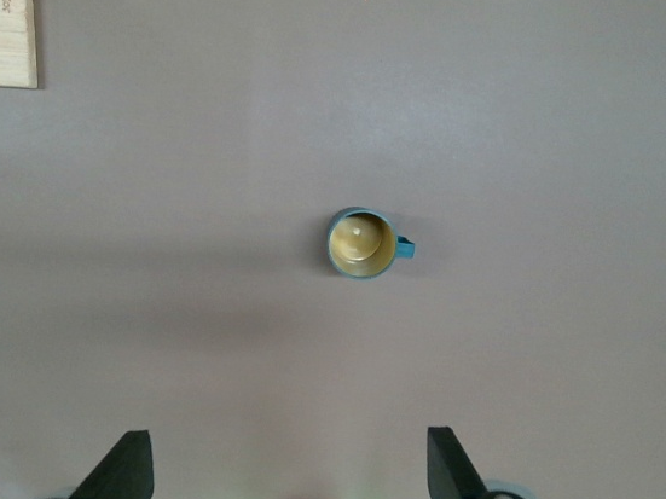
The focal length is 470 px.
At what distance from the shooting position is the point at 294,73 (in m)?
0.603

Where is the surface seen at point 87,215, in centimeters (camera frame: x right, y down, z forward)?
(-33.3, -4.6, 62.5)

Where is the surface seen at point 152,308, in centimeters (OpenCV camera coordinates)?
(-25.3, 8.3, 64.7)

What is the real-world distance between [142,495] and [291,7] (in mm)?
590

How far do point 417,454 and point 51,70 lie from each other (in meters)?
0.732

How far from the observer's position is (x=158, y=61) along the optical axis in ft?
1.960

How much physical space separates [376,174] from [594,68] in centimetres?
30.6

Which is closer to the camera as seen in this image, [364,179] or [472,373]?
[364,179]

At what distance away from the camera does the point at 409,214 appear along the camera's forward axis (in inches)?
24.93

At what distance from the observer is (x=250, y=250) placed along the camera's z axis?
63.7cm

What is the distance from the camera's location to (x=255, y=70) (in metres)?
0.601

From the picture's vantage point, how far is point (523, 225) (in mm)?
638

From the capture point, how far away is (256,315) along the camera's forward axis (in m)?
0.651

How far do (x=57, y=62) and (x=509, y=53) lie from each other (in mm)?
577

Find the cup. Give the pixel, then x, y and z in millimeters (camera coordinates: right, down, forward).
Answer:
(364, 243), at (41, -8, 626)

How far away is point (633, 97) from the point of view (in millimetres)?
615

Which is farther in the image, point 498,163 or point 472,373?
point 472,373
